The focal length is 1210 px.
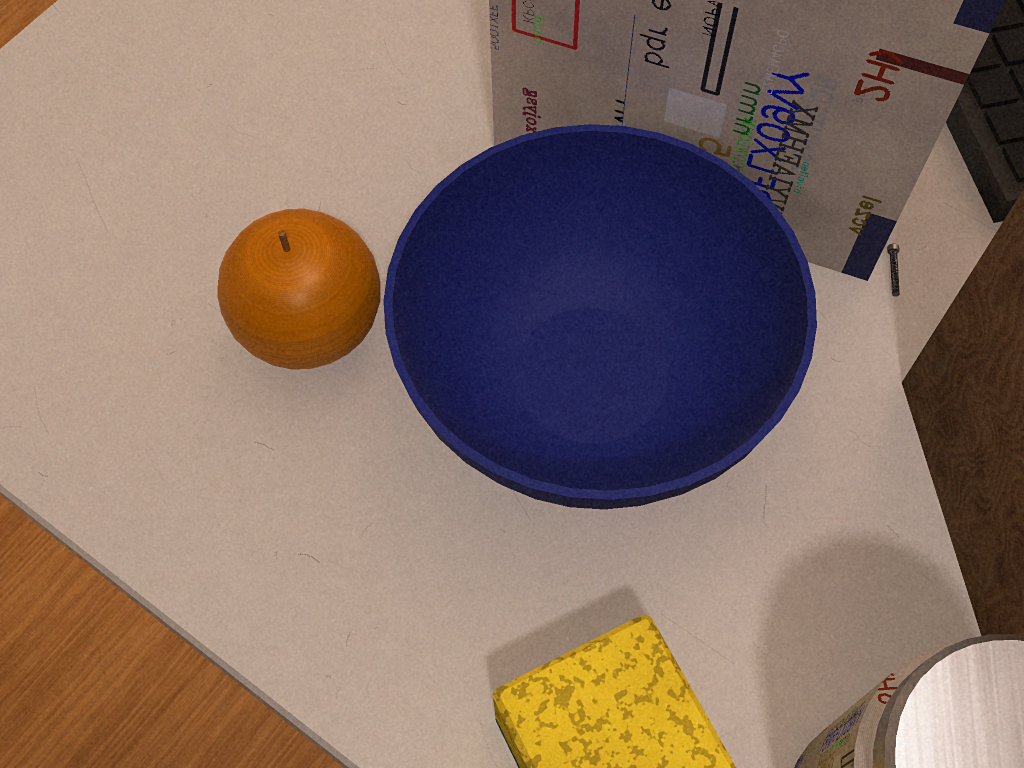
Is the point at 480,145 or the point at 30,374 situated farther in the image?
the point at 480,145

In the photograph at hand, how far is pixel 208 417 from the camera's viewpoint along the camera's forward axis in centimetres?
45.6

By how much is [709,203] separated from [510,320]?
0.09 m

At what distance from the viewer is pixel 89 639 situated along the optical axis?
1.17 metres

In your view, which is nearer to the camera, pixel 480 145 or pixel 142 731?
pixel 480 145

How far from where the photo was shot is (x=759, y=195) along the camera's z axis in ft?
1.40

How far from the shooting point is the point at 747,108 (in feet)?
1.38

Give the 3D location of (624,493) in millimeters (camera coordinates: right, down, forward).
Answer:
(35, 34, 376)

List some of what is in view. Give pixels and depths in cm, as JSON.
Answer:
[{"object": "bowl", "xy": [599, 315], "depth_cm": 47.0}]

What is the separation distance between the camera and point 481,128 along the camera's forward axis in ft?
1.69

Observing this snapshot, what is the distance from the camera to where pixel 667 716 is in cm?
36.7

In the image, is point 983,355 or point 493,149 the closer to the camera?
point 983,355

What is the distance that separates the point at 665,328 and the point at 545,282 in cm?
5.0

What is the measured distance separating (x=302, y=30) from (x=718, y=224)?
0.718ft

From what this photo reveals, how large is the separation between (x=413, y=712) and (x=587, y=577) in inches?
3.00

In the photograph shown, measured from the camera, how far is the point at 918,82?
1.250 ft

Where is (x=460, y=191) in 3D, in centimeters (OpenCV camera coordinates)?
(-1.9, -7.0, 43.6)

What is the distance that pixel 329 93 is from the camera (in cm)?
52.5
